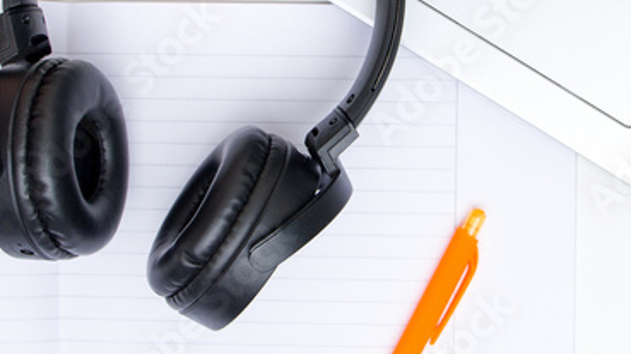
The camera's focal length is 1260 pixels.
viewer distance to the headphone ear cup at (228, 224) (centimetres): 46.4
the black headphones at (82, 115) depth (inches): 18.9
